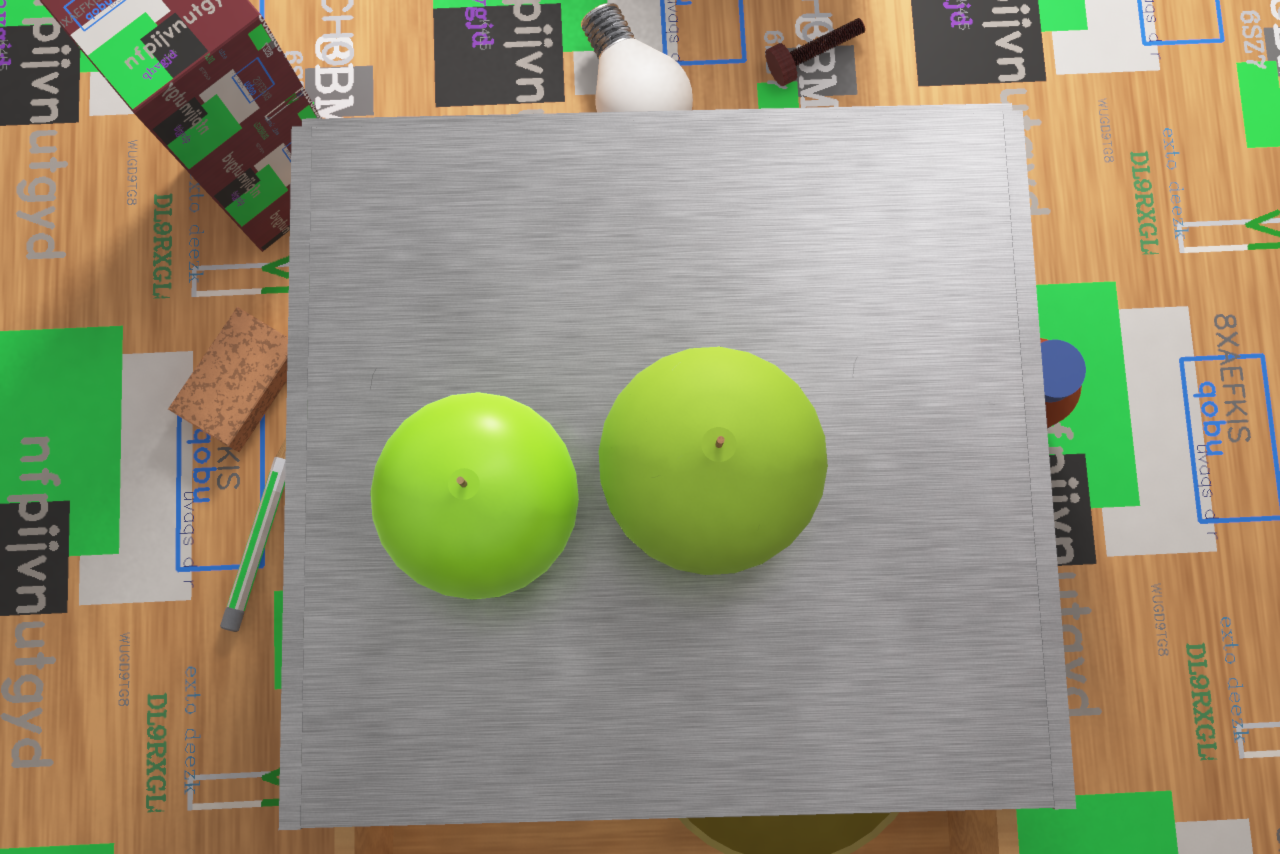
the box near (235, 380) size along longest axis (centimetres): 7.0
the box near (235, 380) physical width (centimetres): 4.6
